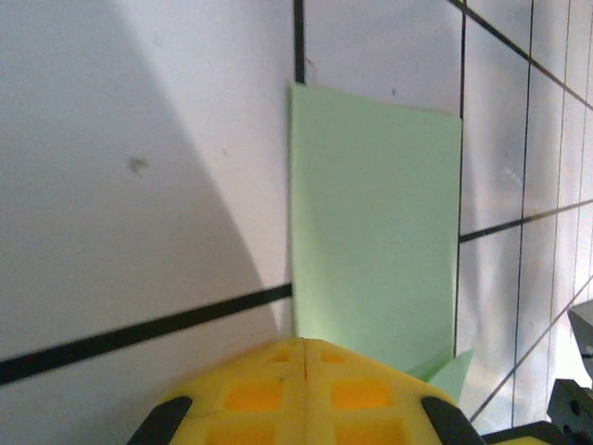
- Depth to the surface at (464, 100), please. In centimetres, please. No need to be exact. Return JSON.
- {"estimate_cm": 16}
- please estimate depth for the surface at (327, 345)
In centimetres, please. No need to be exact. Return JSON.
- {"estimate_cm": 9}
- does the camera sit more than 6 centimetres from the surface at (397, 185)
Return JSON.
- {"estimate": true}
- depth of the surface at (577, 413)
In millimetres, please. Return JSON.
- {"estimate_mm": 177}
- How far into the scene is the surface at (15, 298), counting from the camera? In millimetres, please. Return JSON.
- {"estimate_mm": 55}
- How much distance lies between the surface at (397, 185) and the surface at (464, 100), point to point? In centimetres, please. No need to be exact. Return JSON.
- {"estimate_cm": 7}
